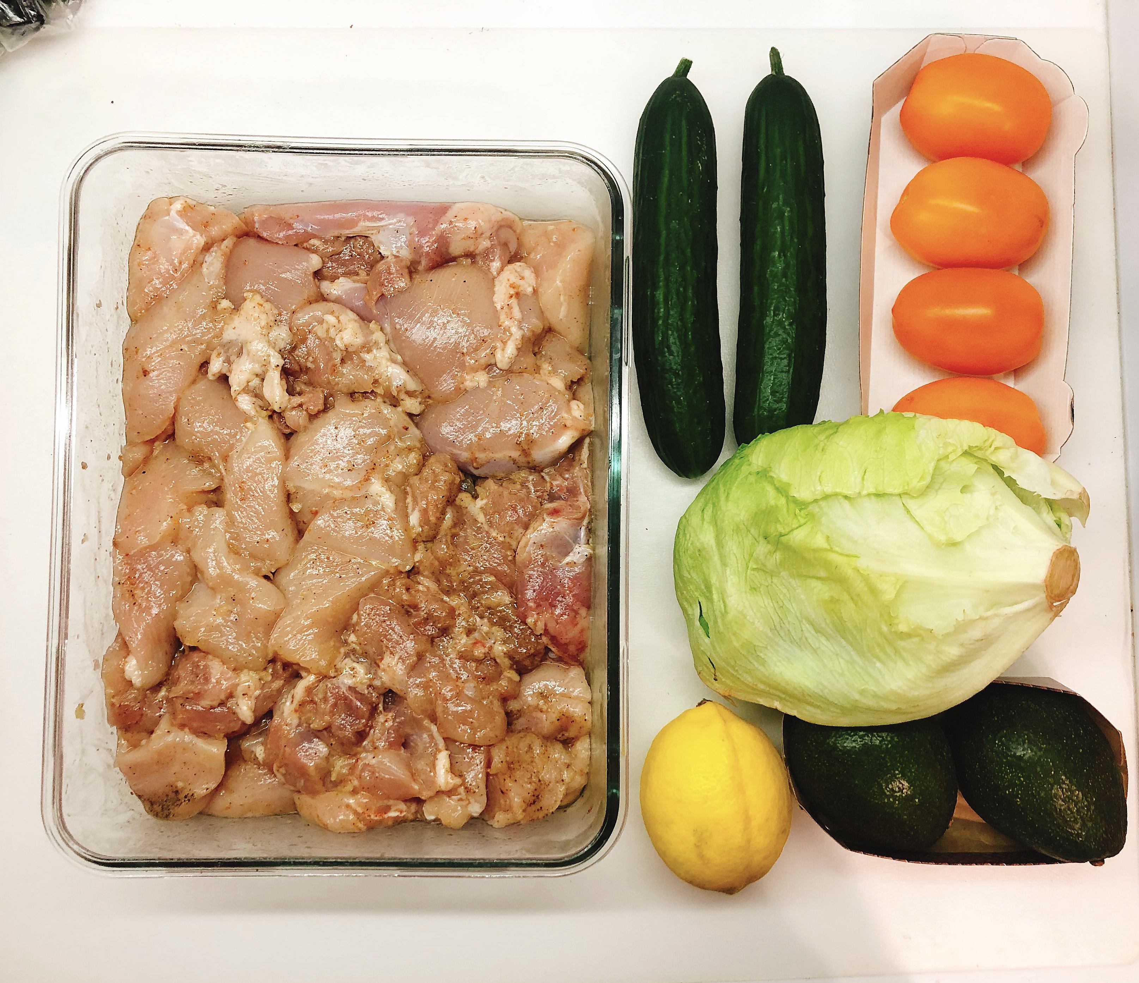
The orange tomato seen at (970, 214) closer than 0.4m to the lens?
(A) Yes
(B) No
B
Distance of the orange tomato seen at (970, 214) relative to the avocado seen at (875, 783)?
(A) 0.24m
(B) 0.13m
A
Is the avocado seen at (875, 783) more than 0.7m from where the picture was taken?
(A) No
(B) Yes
A
